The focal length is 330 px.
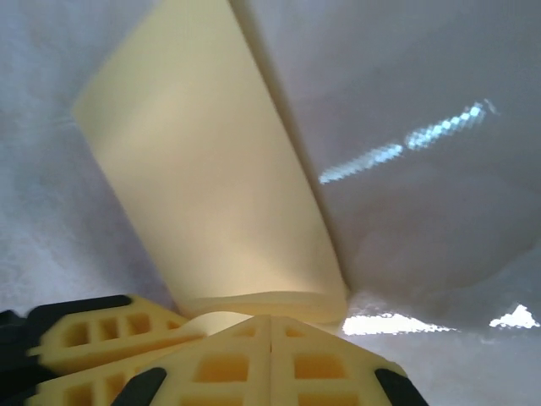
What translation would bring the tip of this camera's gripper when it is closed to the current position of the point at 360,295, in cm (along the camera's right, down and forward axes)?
(2.5, -1.0, 0.3)

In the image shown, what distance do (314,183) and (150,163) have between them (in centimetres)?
7.3

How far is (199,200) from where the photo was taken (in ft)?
0.403

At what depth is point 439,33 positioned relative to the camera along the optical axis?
0.214ft

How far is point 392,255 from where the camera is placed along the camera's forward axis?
86 mm

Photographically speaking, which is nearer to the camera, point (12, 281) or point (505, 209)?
point (505, 209)

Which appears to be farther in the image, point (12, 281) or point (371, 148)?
point (12, 281)

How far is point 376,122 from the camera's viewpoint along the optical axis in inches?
3.07

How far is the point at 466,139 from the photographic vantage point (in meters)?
0.069

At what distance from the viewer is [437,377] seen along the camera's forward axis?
0.296ft

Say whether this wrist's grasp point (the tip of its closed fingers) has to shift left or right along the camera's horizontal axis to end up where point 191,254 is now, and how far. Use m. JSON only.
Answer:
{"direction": "left", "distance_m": 0.033}

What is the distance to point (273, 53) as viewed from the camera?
3.43 inches

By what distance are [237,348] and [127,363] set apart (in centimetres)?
7.3

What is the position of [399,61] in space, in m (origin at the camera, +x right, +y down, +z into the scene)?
(0.028, -0.031, 0.071)

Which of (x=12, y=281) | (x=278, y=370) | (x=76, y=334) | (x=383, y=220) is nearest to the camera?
(x=278, y=370)

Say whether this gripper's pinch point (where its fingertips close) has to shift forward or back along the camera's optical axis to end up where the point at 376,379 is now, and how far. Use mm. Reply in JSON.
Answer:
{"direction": "back", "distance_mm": 34}

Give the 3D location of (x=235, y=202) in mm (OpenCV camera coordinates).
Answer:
(-12, -1, 113)

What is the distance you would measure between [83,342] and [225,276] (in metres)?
0.062

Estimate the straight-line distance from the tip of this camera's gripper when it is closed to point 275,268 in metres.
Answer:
0.024

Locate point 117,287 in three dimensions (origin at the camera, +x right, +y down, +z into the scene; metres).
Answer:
(-0.087, 0.046, 0.188)

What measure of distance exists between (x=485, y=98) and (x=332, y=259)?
55 millimetres

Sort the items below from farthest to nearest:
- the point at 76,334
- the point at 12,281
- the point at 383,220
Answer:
the point at 12,281, the point at 76,334, the point at 383,220

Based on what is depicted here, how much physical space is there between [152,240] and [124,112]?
0.056 metres

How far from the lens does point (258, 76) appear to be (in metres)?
0.092

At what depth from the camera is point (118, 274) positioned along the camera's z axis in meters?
0.181

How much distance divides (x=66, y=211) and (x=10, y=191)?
0.278 feet

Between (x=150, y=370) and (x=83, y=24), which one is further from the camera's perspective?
(x=83, y=24)
